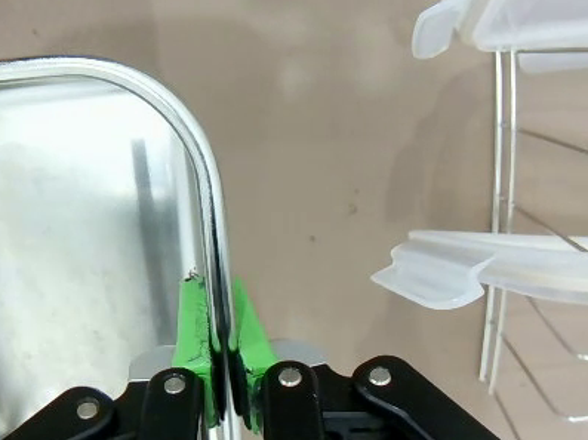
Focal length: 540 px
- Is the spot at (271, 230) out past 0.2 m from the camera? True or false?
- true
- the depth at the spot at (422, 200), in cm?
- From the lens, the spot at (422, 200) is about 26.6 cm away.
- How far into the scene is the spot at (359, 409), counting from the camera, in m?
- Measured from the camera, the spot at (359, 409) is 0.102 m away.
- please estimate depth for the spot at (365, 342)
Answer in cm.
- From the lens, the spot at (365, 342) is about 28.6 cm away.
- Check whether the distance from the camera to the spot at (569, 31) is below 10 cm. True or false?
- false
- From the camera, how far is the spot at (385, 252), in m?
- The estimated depth of the spot at (385, 252) from the camera is 0.274 m.
